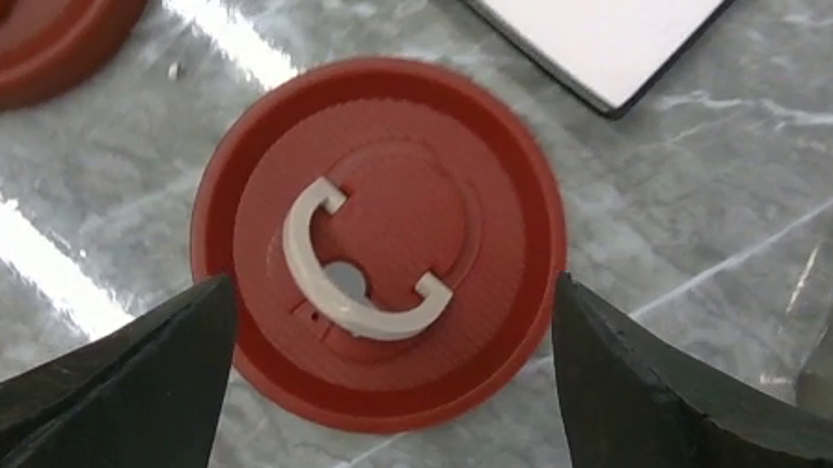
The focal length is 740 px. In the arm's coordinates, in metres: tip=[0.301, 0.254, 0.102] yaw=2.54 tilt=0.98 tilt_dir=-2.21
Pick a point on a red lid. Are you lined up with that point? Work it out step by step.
Red lid: pixel (382, 168)
Going straight down, the gripper lands at: (386, 291)
Gap right in the picture ≈ -0.002 m
Gap up in the picture ≈ 0.038 m
Picture right, in the arm's axes = (cos(yaw), sin(yaw)) = (cos(2.54), sin(2.54)) = (-0.824, 0.566)
Picture up, in the arm's axes = (-sin(yaw), cos(yaw)) = (-0.566, -0.824)
Move = gap right · picture right + gap up · picture up = -0.002 · (-0.824, 0.566) + 0.038 · (-0.566, -0.824) = (-0.020, -0.032) m
Goal = tip + move = (0.301, 0.254) + (-0.020, -0.032) = (0.281, 0.222) m
Length of the move = √((-0.020)² + (-0.032)²) = 0.038 m
Lined up (within 0.02 m)? 0.038 ≥ 0.02, so no
